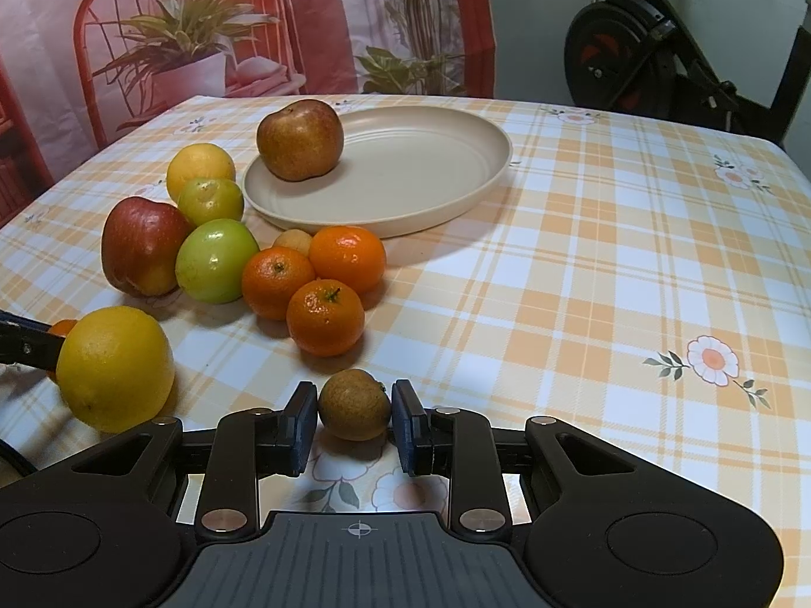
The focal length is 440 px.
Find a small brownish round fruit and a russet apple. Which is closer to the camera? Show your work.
Small brownish round fruit: at (354, 403), depth ≈ 14.1 cm
Russet apple: at (300, 140), depth ≈ 30.3 cm
Compare the depths: 14.1 < 30.3
Closer: small brownish round fruit
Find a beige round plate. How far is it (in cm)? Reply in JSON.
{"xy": [432, 183], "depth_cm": 30.3}
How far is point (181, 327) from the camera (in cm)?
24.1
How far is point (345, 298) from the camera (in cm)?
19.7
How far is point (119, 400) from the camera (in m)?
0.161
